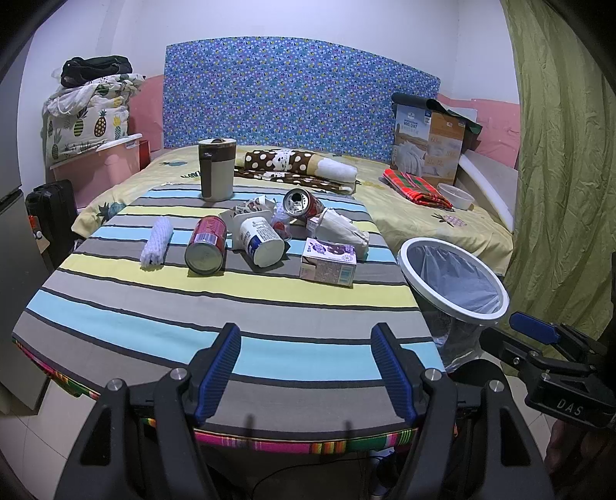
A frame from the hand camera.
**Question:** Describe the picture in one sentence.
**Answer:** Black robot grippers with blue fingers face a striped table holding cans, a small carton, crumpled items and a lidded cup, with a lined bin to the right and a bed behind.

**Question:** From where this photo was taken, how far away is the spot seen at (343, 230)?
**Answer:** About 344 mm from the camera.

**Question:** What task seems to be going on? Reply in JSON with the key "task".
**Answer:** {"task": "clearing items off a table, probably putting trash into a bin"}

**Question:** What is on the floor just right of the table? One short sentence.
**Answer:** It is a white-rimmed trash bin with a plastic liner.

